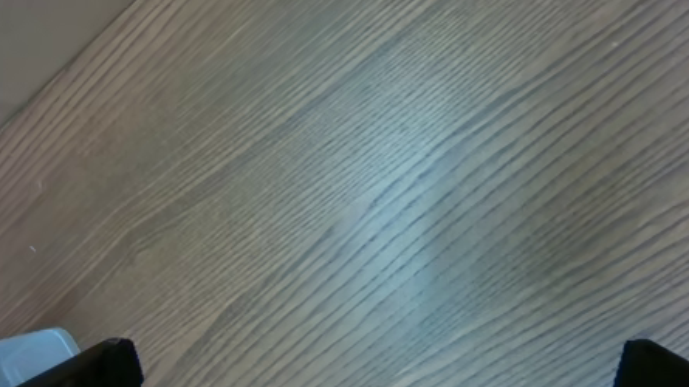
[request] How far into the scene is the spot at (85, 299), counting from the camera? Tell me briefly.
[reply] 0.449 m or so.
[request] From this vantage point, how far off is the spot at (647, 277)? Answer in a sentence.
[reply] Its depth is about 0.334 m.
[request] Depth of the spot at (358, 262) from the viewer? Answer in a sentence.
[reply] It's about 0.386 m away.
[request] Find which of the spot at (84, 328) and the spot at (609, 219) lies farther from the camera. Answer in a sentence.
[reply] The farther one is the spot at (84, 328).
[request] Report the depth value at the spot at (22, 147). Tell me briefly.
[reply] Somewhere near 0.463 m.
